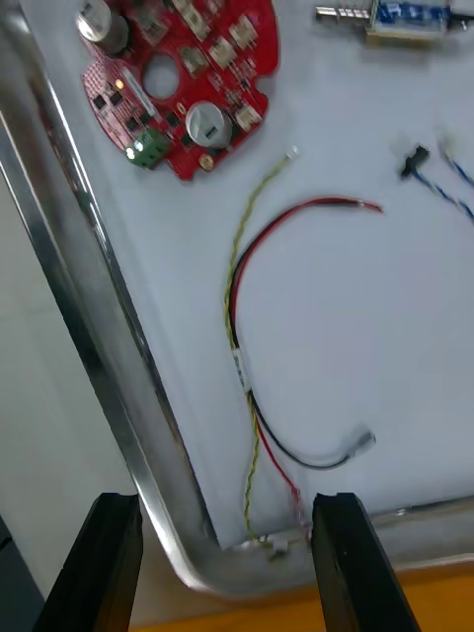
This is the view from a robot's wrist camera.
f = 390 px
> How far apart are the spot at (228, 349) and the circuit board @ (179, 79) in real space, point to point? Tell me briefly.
Around 13 centimeters.
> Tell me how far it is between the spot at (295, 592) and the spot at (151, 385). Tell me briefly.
Best guess: 14 centimeters.
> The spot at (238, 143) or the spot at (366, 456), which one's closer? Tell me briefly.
The spot at (238, 143) sits closer.
